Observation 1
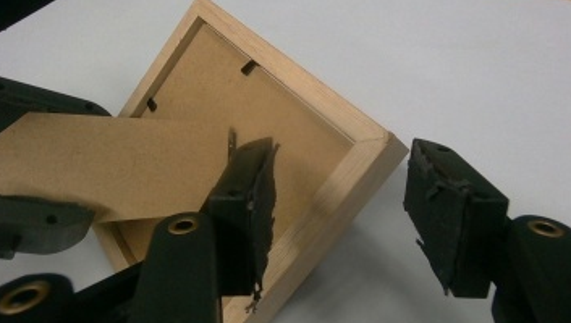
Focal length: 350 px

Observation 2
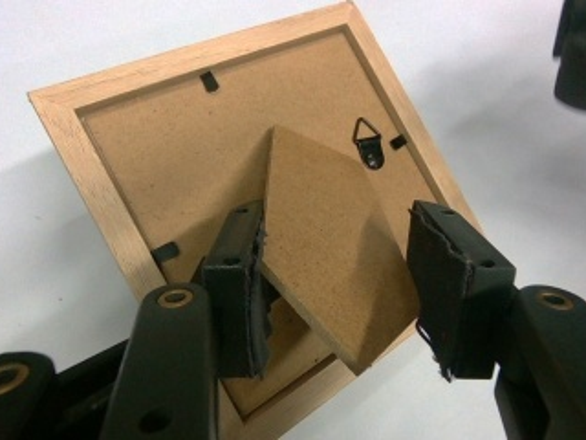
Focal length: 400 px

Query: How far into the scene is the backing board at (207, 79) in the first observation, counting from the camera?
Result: Roughly 159 mm.
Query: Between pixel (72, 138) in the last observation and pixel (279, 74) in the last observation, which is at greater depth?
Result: Pixel (279, 74) in the last observation is further away.
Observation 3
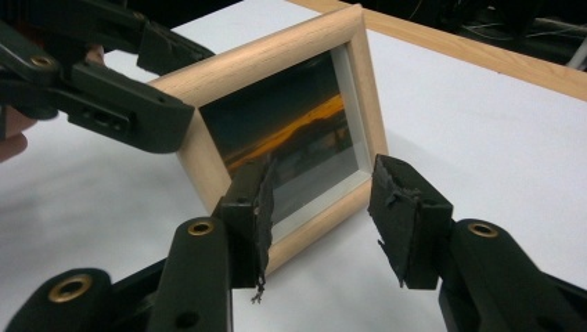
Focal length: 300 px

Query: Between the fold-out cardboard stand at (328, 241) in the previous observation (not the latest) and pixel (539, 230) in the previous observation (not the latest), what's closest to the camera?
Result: The fold-out cardboard stand at (328, 241) in the previous observation (not the latest) sits closer.
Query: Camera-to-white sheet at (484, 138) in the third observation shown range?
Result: 251 mm, roughly.
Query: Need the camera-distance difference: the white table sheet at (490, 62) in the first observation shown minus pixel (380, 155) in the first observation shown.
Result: 113 mm farther.
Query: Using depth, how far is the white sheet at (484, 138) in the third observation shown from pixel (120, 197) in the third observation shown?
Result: 300 mm
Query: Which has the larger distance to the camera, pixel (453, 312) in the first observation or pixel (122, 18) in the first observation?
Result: Pixel (122, 18) in the first observation is farther.
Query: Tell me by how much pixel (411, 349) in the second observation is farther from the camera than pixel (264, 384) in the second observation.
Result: Just about 59 mm.
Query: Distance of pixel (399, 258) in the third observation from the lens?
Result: Close to 83 mm.
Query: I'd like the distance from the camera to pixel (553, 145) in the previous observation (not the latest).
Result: I'd say 209 mm.
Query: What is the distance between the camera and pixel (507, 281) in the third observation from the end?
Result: Close to 63 mm.
